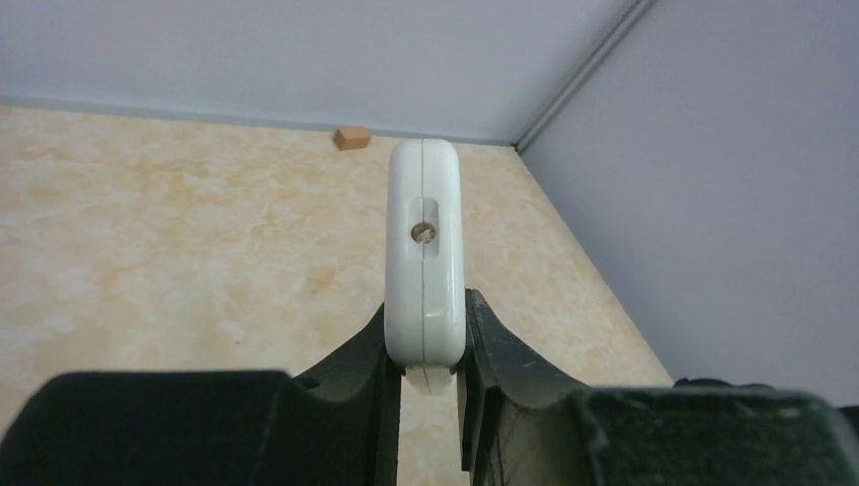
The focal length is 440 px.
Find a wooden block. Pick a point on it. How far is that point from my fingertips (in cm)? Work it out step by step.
Where the fingertips would meet: at (436, 300), depth ~ 14.9 cm
Wooden block: at (349, 136), depth ~ 64.8 cm
Forward = object depth - fingertip depth = 64.8 - 14.9 = 49.9 cm
Right of the fingertips ~ -12.8 cm
Down from the fingertips ~ -17.8 cm
Straight-line distance = sqrt(forward**2 + right**2 + down**2) = sqrt(49.9**2 + (-12.8)**2 + (-17.8)**2) = 54.5 cm
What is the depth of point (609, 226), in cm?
86.9
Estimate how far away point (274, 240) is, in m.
0.504
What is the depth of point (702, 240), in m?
0.743
